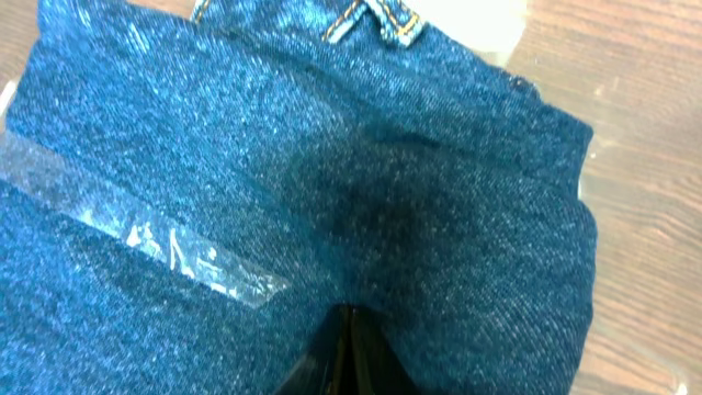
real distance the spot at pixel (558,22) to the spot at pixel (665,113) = 8.0 centimetres
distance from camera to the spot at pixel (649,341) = 19.2 centimetres
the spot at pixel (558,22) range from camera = 21.4 centimetres
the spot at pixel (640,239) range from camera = 19.7 centimetres
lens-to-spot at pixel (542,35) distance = 21.5 centimetres
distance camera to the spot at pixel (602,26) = 21.2 centimetres
